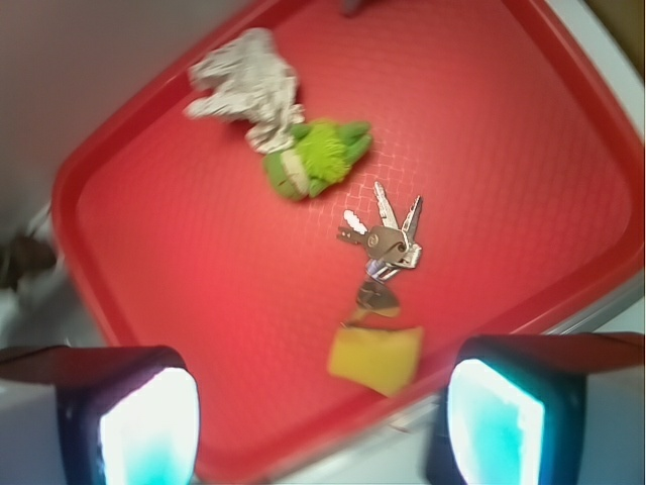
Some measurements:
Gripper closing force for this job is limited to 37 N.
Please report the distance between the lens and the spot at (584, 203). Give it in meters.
0.205 m.
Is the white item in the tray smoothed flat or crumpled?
Crumpled
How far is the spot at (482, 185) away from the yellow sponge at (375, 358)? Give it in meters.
0.134 m.
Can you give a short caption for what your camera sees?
A red tray holds a few small items, including a bunch of keys and a fuzzy green toy.
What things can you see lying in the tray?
Crumpled white material, green plush toy, keys, yellow piece
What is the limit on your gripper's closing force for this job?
37 N
